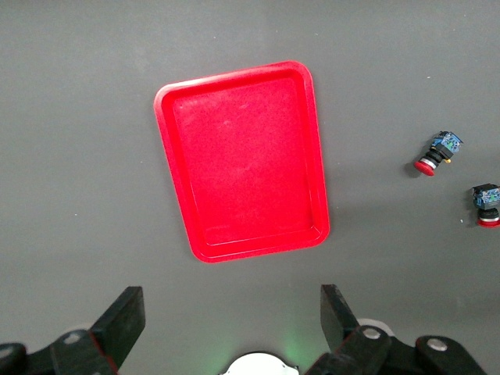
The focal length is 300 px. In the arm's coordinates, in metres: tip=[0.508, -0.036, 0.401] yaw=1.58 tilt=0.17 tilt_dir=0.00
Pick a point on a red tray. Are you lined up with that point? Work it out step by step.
Red tray: pixel (242, 160)
Where the gripper would land: (246, 168)
Offset right in the image ≈ -0.008 m
Offset up in the image ≈ 0.014 m
Image right, in the arm's axes = (cos(yaw), sin(yaw)) = (cos(1.58), sin(1.58)) = (-0.009, 1.000)
Image up, in the arm's axes = (-sin(yaw), cos(yaw)) = (-1.000, -0.009)
Move = offset right × image right + offset up × image up = -0.008 × (-0.009, 1.000) + 0.014 × (-1.000, -0.009) = (-0.014, -0.008) m
New position = tip + move = (0.508, -0.036) + (-0.014, -0.008) = (0.494, -0.044) m
Length of the move = √((-0.014)² + (-0.008)²) = 0.016 m
Lined up (within 0.02 m)? 0.016 < 0.02, so yes
